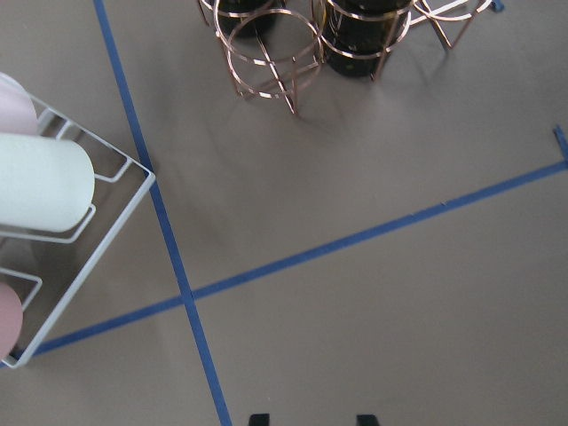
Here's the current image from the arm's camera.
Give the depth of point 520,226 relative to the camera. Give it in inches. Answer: 15.7 inches
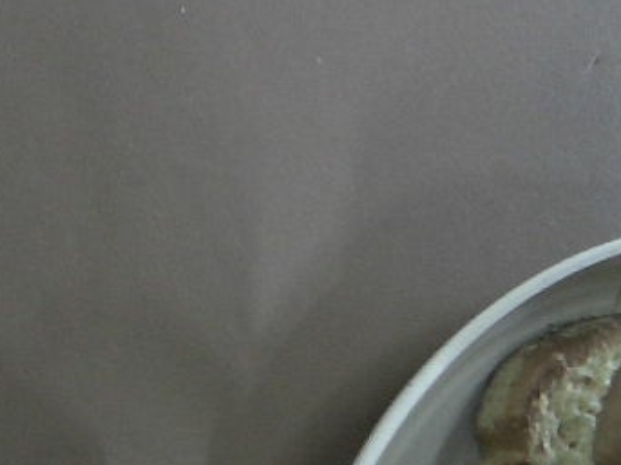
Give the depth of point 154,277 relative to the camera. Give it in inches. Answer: 7.3 inches
